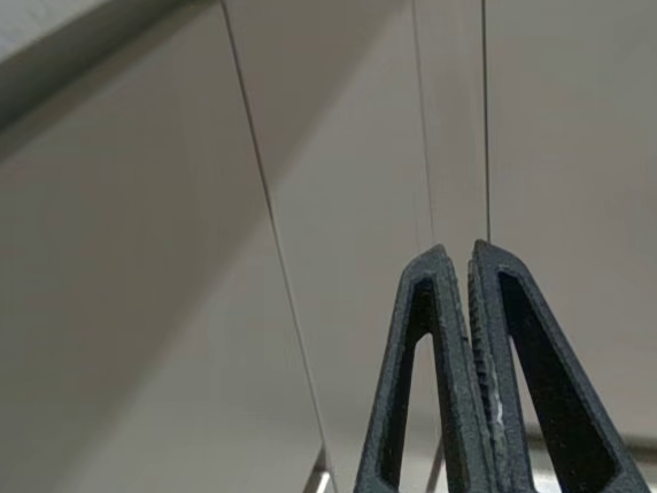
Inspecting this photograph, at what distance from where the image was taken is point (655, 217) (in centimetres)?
76.0

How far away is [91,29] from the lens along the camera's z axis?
1.027 feet

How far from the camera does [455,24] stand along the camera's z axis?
72.0 cm

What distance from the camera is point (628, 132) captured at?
720mm

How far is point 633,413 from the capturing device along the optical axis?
0.923 meters

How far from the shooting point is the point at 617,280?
817 mm

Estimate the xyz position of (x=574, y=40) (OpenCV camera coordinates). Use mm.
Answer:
(227, -188, 690)

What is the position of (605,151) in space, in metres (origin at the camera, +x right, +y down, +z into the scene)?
(0.277, -0.095, 0.738)

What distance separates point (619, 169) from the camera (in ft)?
2.441

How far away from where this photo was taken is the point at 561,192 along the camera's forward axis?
778 mm

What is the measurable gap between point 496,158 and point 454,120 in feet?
0.195

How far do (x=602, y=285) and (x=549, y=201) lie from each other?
12.6 cm

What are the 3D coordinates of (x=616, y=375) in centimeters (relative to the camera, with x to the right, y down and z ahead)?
(35.8, 16.0, 89.5)

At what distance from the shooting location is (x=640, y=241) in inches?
30.82
